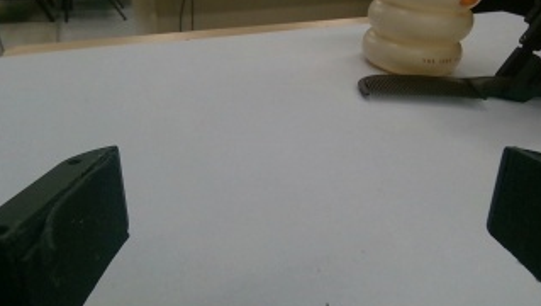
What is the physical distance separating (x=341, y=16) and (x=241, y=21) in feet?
1.759

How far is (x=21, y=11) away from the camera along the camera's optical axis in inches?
119.40

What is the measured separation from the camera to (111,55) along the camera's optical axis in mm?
380

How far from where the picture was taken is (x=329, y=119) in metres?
0.292

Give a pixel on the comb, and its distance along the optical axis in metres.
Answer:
[451,85], 0.342 metres

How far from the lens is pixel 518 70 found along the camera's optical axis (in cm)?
34.8

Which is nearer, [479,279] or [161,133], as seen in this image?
[479,279]

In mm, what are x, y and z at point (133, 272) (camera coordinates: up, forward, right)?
(-53, 162, -61)

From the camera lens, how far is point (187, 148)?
24.7cm

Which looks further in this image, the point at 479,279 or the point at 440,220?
the point at 440,220

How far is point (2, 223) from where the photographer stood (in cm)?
5.7

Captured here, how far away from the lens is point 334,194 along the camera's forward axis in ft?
0.709

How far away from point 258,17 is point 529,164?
1720mm

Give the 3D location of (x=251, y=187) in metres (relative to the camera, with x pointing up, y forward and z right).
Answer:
(-0.020, 0.216, -0.011)

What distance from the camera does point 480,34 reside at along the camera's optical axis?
0.527 metres

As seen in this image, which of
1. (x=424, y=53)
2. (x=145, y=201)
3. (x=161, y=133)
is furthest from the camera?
(x=424, y=53)

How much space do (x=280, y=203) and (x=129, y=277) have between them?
0.283ft

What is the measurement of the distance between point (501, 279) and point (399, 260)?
46 mm
